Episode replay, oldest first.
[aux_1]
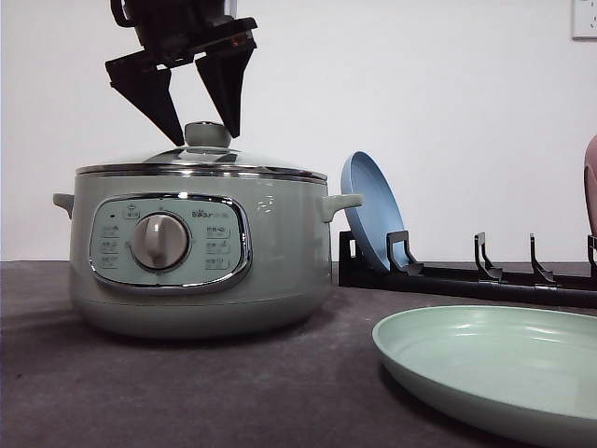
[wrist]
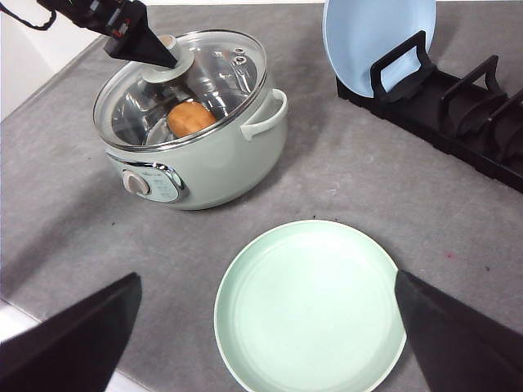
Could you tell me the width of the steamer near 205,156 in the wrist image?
22.2 centimetres.
